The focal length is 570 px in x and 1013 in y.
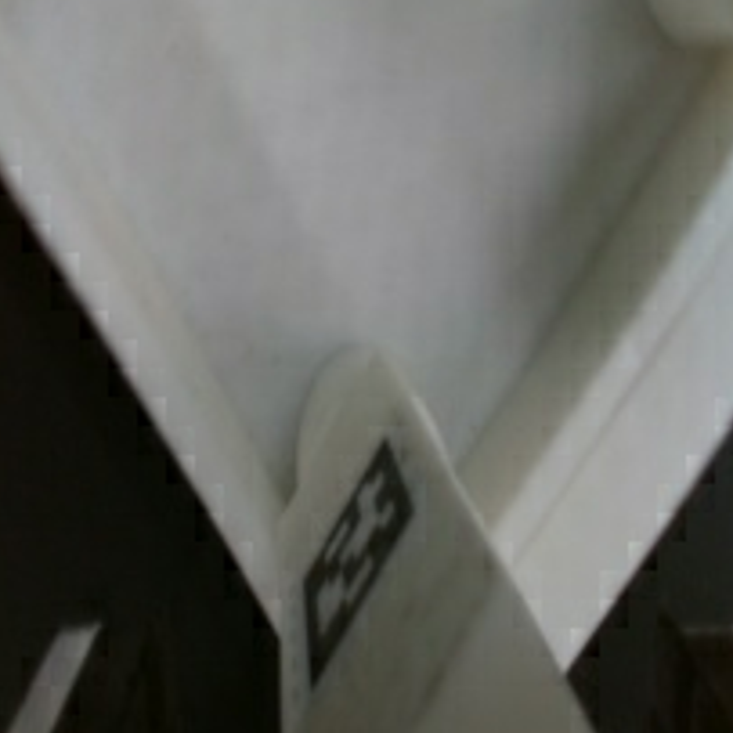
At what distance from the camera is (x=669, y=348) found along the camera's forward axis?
128 mm

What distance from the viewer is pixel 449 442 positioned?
151 mm

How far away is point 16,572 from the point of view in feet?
0.46

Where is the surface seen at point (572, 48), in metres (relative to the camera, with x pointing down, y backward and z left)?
(-0.045, -0.143, -0.052)

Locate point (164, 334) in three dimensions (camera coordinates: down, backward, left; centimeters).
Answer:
(-0.4, -12.1, 4.3)

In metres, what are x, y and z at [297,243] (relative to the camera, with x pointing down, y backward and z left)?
(-0.017, -0.139, 0.017)

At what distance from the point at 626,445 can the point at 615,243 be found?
0.111ft

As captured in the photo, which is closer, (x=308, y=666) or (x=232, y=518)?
(x=308, y=666)

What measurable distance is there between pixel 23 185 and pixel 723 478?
7.14 inches

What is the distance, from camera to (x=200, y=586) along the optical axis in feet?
0.48

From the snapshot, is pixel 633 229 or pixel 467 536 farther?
pixel 633 229

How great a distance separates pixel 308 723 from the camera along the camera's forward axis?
7.5 centimetres

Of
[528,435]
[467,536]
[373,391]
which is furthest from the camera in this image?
[528,435]

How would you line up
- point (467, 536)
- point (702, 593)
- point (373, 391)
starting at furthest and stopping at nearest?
point (702, 593)
point (373, 391)
point (467, 536)

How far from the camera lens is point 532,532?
0.13 m

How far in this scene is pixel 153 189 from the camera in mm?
133

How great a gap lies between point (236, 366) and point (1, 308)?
0.173 ft

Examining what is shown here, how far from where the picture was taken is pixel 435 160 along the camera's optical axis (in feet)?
0.47

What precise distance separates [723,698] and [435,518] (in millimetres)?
37

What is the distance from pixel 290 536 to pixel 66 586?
0.217 ft

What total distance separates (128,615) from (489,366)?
9.9cm

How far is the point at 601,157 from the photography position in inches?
5.82

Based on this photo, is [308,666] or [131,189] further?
[131,189]
